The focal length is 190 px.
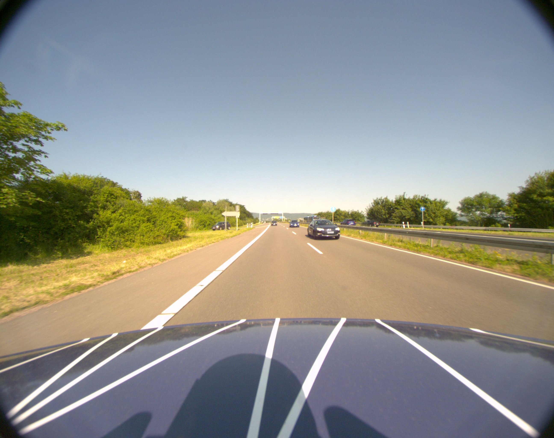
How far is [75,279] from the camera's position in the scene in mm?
6464

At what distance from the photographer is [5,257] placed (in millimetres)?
10569

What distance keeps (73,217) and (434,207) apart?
48764 millimetres

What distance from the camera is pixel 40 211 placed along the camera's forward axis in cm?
1121

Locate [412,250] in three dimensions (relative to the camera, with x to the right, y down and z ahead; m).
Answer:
(6.20, 1.37, 8.97)

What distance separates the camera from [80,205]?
1261cm

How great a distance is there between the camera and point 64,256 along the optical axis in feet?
37.0

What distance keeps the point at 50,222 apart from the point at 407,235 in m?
20.5

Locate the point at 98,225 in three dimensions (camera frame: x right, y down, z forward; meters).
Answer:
(-12.92, 0.29, 13.99)

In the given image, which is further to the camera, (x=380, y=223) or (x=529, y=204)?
(x=380, y=223)

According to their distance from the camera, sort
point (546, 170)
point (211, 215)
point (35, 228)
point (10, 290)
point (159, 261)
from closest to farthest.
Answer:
1. point (10, 290)
2. point (159, 261)
3. point (35, 228)
4. point (546, 170)
5. point (211, 215)

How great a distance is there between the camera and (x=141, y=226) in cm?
1438

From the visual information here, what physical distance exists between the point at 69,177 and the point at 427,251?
22.9m

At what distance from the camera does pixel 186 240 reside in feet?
58.3

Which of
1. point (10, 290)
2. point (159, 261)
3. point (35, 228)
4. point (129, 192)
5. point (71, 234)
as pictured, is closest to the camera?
point (10, 290)

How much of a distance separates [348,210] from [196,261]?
67.9m

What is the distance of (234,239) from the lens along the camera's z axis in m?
17.5

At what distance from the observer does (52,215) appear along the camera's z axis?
11.6m

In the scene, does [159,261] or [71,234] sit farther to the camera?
[71,234]

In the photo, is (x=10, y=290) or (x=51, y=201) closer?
(x=10, y=290)

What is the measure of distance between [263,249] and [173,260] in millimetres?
4612

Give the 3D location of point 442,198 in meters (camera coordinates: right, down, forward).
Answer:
(34.01, -4.70, 40.25)

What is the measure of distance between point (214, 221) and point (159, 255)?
119ft
